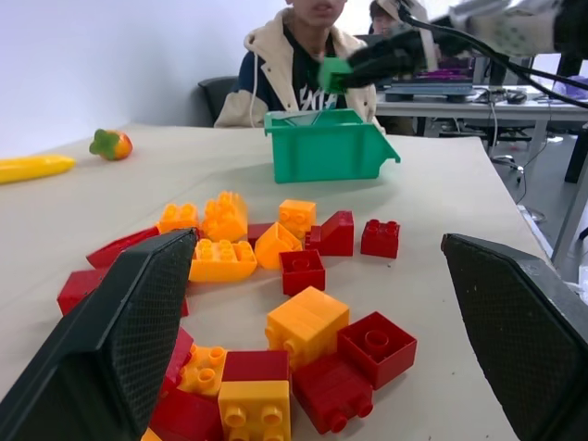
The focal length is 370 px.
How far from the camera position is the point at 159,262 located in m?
0.076

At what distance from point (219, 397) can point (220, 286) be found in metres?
0.142

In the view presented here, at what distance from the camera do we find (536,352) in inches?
2.56

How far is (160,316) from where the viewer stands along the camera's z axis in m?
0.075

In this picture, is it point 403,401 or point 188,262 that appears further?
point 403,401

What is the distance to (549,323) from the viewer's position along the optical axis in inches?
2.46

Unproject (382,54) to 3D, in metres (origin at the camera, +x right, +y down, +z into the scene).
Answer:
(0.104, -0.195, 0.426)

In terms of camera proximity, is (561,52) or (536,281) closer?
(536,281)

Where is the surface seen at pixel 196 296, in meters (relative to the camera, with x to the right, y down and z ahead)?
(-0.075, 0.059, 0.282)

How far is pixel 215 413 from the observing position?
16.5cm

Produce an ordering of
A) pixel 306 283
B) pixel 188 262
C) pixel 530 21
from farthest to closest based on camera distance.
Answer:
pixel 530 21 → pixel 306 283 → pixel 188 262

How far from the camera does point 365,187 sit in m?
0.487

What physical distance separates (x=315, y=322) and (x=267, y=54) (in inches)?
32.03

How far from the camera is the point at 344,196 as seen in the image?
45.8 centimetres

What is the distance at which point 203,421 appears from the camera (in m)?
0.161

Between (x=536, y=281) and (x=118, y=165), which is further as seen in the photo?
(x=118, y=165)

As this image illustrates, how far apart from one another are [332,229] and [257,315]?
0.103 metres

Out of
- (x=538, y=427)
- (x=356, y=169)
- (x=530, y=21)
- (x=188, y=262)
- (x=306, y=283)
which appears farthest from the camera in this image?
(x=356, y=169)

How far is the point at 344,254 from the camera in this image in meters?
0.327

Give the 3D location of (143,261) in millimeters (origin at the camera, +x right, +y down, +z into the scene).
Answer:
(-30, 8, 73)

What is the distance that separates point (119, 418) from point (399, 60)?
447 millimetres

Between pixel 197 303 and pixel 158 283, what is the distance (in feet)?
0.693

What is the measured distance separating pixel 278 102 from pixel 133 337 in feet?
3.014
